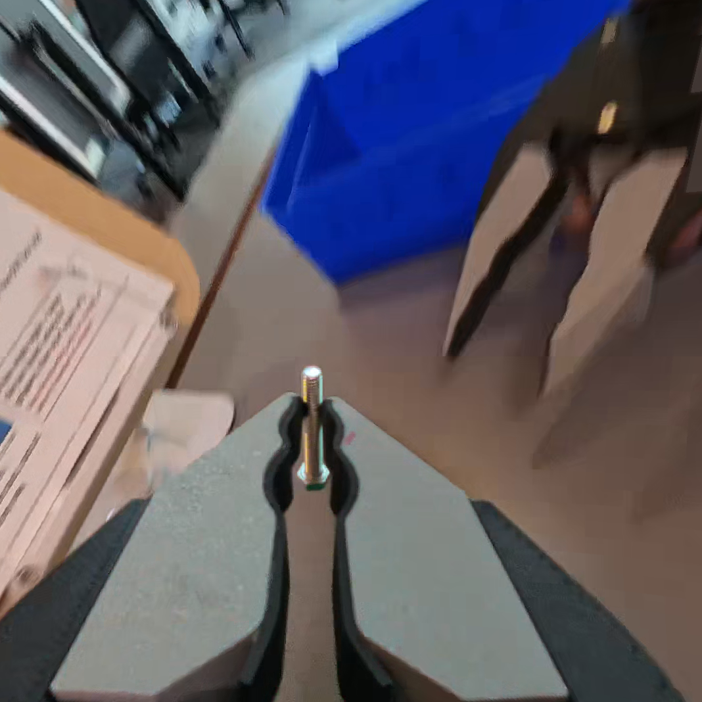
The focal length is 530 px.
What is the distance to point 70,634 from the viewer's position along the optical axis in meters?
0.062

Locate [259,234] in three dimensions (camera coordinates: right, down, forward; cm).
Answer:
(-11.3, -12.8, 65.8)

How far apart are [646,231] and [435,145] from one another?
191mm

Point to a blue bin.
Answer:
(420, 139)

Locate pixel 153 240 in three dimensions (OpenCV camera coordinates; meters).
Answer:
(-0.155, -0.080, 0.423)

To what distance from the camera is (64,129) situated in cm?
84.7

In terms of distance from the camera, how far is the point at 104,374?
35.8cm

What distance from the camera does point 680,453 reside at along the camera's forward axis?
0.918 feet

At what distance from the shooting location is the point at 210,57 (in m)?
4.034

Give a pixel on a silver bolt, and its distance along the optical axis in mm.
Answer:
[311, 399], 135 mm

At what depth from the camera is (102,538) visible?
0.261ft

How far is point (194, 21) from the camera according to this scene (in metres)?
4.432

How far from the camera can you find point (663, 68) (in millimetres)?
246
